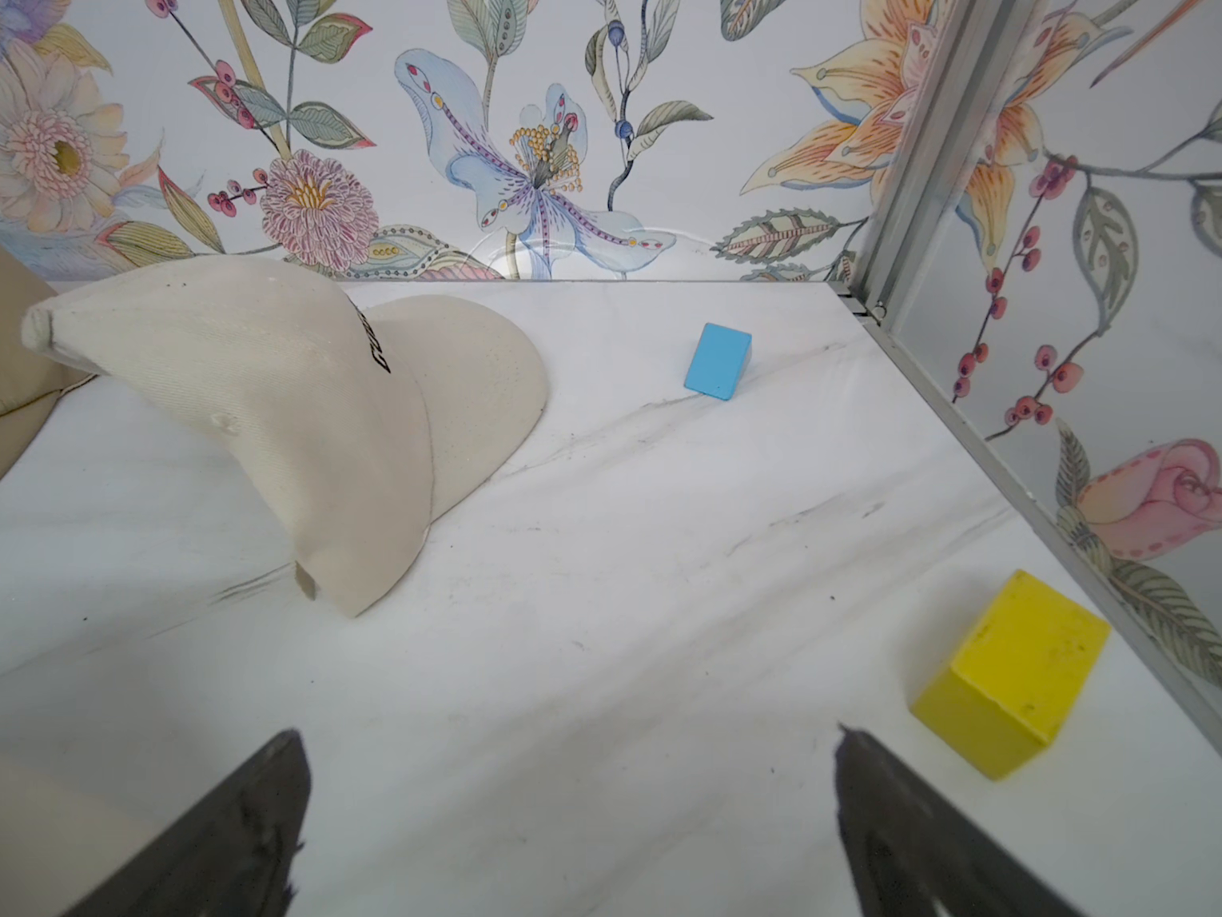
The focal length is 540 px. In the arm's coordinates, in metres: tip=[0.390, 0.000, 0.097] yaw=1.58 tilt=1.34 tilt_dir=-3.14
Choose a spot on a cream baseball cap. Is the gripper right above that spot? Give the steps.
Cream baseball cap: pixel (372, 411)
Where the gripper would land: (563, 905)
Error right in the picture ≈ -0.080 m
Error up in the picture ≈ 0.135 m
Picture right, in the arm's axes = (cos(yaw), sin(yaw)) = (cos(1.58), sin(1.58)) = (-0.009, 1.000)
Picture up, in the arm's axes = (-sin(yaw), cos(yaw)) = (-1.000, -0.009)
Move = error right × picture right + error up × picture up = -0.080 × (-0.009, 1.000) + 0.135 × (-1.000, -0.009) = (-0.134, -0.081) m
Target = tip + move = (0.390, 0.000) + (-0.134, -0.081) = (0.256, -0.081) m
Distance to move = √((-0.134)² + (-0.081)²) = 0.157 m
Lined up (within 0.02 m)? 0.157 ≥ 0.02, so no
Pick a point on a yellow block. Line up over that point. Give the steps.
Yellow block: pixel (995, 704)
Where the gripper would land: (563, 905)
Error right in the picture ≈ 0.132 m
Error up in the picture ≈ 0.043 m
Picture right, in the arm's axes = (cos(yaw), sin(yaw)) = (cos(1.58), sin(1.58)) = (-0.009, 1.000)
Picture up, in the arm's axes = (-sin(yaw), cos(yaw)) = (-1.000, -0.009)
Move = error right × picture right + error up × picture up = 0.132 × (-0.009, 1.000) + 0.043 × (-1.000, -0.009) = (-0.044, 0.132) m
Target = tip + move = (0.390, 0.000) + (-0.044, 0.132) = (0.346, 0.132) m
Distance to move = √((-0.044)² + 0.132²) = 0.139 m
Lined up to begin with (within 0.02 m)? 0.139 ≥ 0.02, so no
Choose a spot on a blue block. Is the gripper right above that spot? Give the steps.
Blue block: pixel (723, 351)
Where the gripper would land: (563, 905)
Error right in the picture ≈ 0.091 m
Error up in the picture ≈ 0.246 m
Picture right, in the arm's axes = (cos(yaw), sin(yaw)) = (cos(1.58), sin(1.58)) = (-0.009, 1.000)
Picture up, in the arm's axes = (-sin(yaw), cos(yaw)) = (-1.000, -0.009)
Move = error right × picture right + error up × picture up = 0.091 × (-0.009, 1.000) + 0.246 × (-1.000, -0.009) = (-0.247, 0.089) m
Target = tip + move = (0.390, 0.000) + (-0.247, 0.089) = (0.143, 0.089) m
Distance to move = √((-0.247)² + 0.089²) = 0.263 m
Lined up (within 0.02 m)? 0.263 ≥ 0.02, so no
